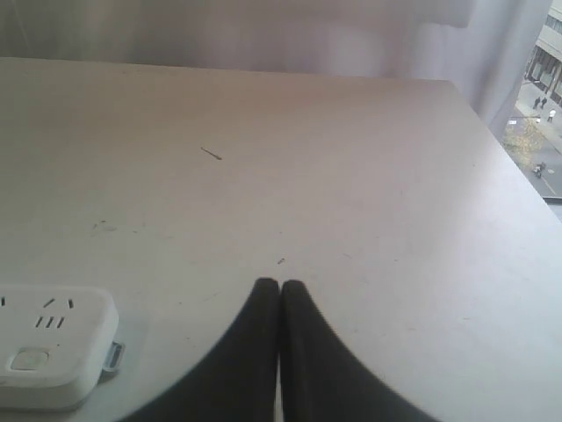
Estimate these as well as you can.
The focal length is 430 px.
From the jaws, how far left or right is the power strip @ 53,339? 122 millimeters to the left.
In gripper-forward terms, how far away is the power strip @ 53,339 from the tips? About 94 millimeters.
